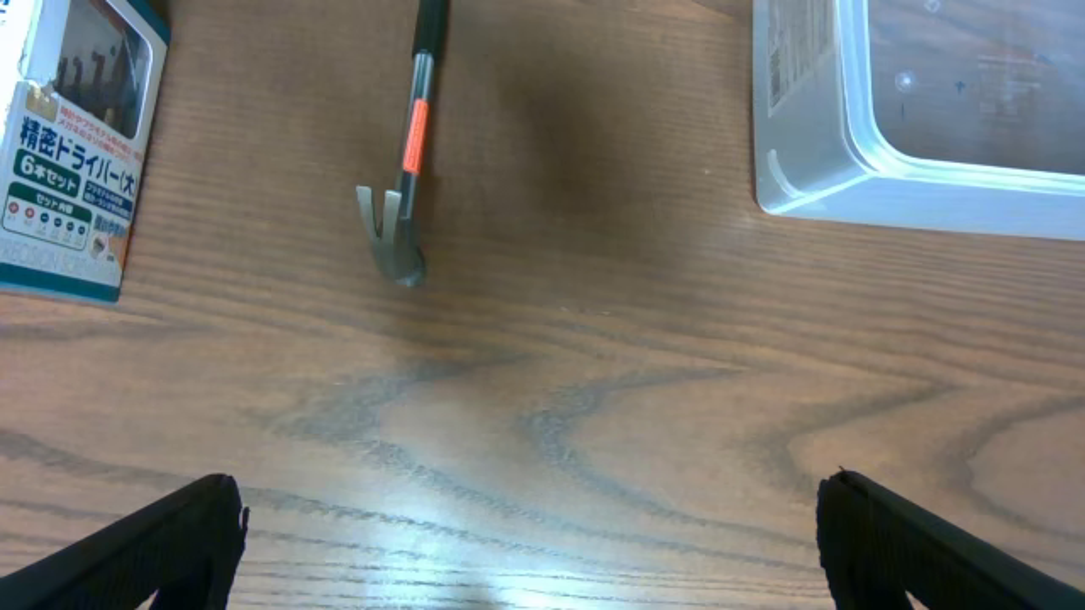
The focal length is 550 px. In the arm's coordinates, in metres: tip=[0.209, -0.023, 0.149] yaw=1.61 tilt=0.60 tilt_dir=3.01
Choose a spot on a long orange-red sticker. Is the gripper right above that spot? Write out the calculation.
Long orange-red sticker: pixel (416, 141)
Where the gripper would land: (504, 425)
Error right in the image: about -0.041 m
Error up in the image: about 0.122 m
Image right, in the arm's axes = (cos(yaw), sin(yaw)) = (cos(1.61), sin(1.61)) = (-0.039, 0.999)
Image up, in the arm's axes = (-sin(yaw), cos(yaw)) = (-0.999, -0.039)
Move = error right * image right + error up * image up = -0.041 * (-0.039, 0.999) + 0.122 * (-0.999, -0.039) = (-0.120, -0.046) m
Goal = tip + move = (0.209, -0.023) + (-0.120, -0.046) = (0.089, -0.069) m
Length of the move = sqrt((-0.120)^2 + (-0.046)^2) = 0.129 m
Lined up (within 0.02 m)? 0.129 >= 0.02, so no
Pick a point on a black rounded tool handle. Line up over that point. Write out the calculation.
Black rounded tool handle: pixel (431, 27)
Where the gripper would land: (504, 425)
Error right in the image: about -0.039 m
Error up in the image: about 0.185 m
Image right, in the arm's axes = (cos(yaw), sin(yaw)) = (cos(1.61), sin(1.61)) = (-0.039, 0.999)
Image up, in the arm's axes = (-sin(yaw), cos(yaw)) = (-0.999, -0.039)
Move = error right * image right + error up * image up = -0.039 * (-0.039, 0.999) + 0.185 * (-0.999, -0.039) = (-0.183, -0.046) m
Goal = tip + move = (0.209, -0.023) + (-0.183, -0.046) = (0.026, -0.069) m
Length of the move = sqrt((-0.183)^2 + (-0.046)^2) = 0.189 m
Lined up already (within 0.02 m)? 0.189 >= 0.02, so no
